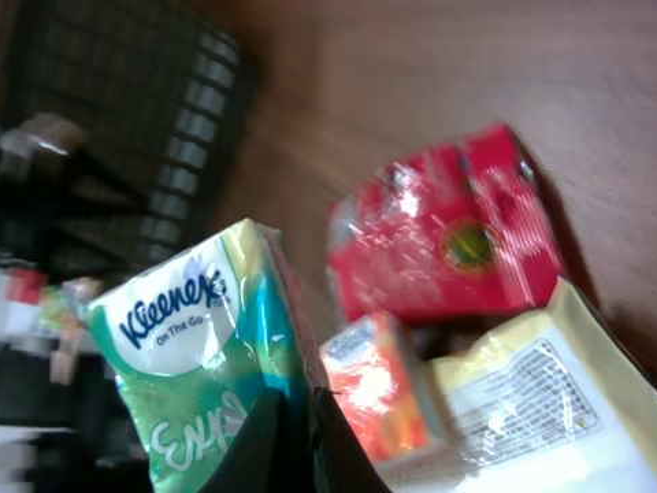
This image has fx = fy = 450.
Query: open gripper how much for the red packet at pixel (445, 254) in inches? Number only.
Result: 3.7
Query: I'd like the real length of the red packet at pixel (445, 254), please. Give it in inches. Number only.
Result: 5.3
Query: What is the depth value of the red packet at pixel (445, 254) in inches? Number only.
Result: 8.9
